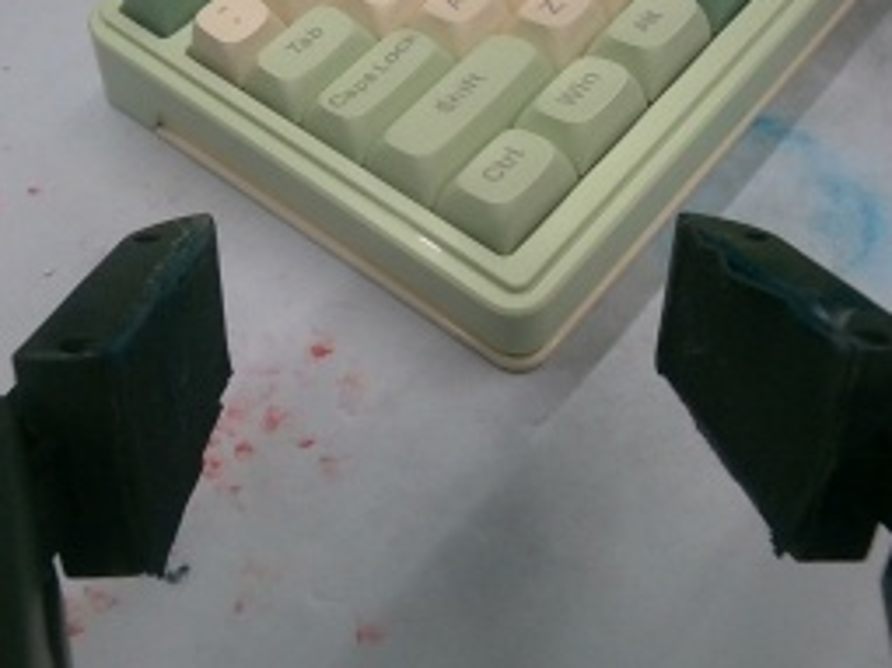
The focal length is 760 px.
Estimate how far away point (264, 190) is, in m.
0.179
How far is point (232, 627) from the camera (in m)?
0.135
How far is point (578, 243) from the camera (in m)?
0.140
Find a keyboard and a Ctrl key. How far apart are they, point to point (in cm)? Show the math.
Keyboard: at (463, 75), depth: about 15.4 cm
Ctrl key: at (512, 187), depth: about 13.8 cm
Offset across the image: about 2.7 cm
Depth offset = 15.4 - 13.8 = 1.6 cm
Distance = sqrt(offset across the image^2 + depth offset^2) = sqrt(2.7^2 + 1.6^2) = 3.1 cm
